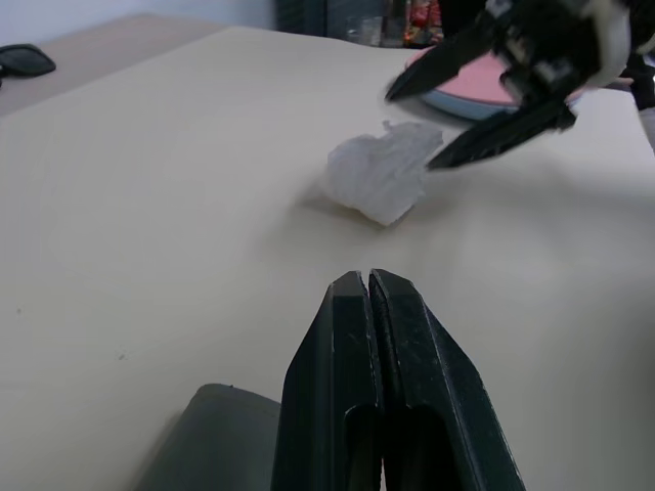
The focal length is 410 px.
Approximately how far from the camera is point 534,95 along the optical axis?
235 millimetres

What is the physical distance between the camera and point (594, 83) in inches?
8.77

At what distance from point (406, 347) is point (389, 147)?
22.6 centimetres

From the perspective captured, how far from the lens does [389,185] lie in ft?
0.90

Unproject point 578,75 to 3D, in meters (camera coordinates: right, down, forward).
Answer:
(0.140, -0.097, 0.222)

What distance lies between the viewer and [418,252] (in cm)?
28.2

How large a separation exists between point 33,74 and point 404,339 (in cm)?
65.8

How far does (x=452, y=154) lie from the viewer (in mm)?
233

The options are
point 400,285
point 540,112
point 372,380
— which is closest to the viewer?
point 372,380

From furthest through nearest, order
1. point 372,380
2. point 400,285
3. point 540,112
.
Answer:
1. point 540,112
2. point 400,285
3. point 372,380

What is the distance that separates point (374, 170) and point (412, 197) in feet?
0.11

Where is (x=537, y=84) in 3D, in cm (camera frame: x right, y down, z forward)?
(12.4, -9.7, 23.5)

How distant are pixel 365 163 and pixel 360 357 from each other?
22.5 cm

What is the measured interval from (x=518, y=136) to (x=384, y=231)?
0.357 ft

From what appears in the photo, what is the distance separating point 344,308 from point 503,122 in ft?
0.65

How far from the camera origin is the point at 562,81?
0.22m

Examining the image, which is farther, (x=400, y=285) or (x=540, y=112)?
(x=540, y=112)

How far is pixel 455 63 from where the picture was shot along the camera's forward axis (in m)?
0.26

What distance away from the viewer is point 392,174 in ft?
0.90

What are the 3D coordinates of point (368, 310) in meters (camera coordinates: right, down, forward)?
(0.008, 0.012, 0.076)

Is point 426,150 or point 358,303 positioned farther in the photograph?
point 426,150

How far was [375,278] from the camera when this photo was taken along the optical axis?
86 millimetres

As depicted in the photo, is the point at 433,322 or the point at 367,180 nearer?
the point at 433,322
